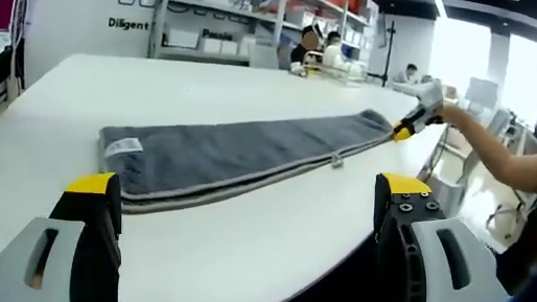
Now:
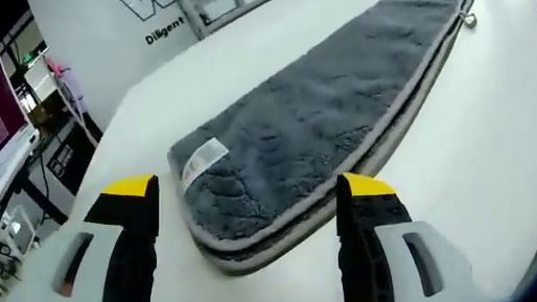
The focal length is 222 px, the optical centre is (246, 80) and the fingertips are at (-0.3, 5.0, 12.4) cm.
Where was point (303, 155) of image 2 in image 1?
[179, 173]
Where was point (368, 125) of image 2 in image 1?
[221, 178]
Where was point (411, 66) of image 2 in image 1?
[267, 165]
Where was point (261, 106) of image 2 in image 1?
[171, 138]
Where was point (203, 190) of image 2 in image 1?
[120, 161]
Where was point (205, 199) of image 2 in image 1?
[120, 166]
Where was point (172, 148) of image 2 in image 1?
[104, 128]
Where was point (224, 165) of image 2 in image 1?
[136, 155]
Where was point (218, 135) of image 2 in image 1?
[139, 138]
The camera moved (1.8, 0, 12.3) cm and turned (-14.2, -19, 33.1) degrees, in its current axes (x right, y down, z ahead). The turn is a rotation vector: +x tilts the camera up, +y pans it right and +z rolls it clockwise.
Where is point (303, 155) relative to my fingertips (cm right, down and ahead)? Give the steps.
Match in image 1: (179, 173)
Lens distortion: too large to triangulate
Depth by eye ≈ 14.6 cm
Right of the camera ≈ 4.0 cm
Down from the camera ≈ 5.2 cm
From the fingertips = (right, down, depth) - fingertips = (4.0, 5.2, 14.6) - (-0.3, 5.0, 12.4) = (4.3, 0.2, 2.2) cm
Would closing now pinch that exact spot? no
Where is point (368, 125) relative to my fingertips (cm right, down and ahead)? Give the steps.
Match in image 1: (221, 178)
Lens distortion: too large to triangulate
Depth by eye ≈ 13.9 cm
Right of the camera ≈ 8.7 cm
Down from the camera ≈ 3.2 cm
From the fingertips = (right, down, depth) - fingertips = (8.7, 3.2, 13.9) - (-0.3, 5.0, 12.4) = (9.0, -1.8, 1.5) cm
Would closing now pinch that exact spot? no
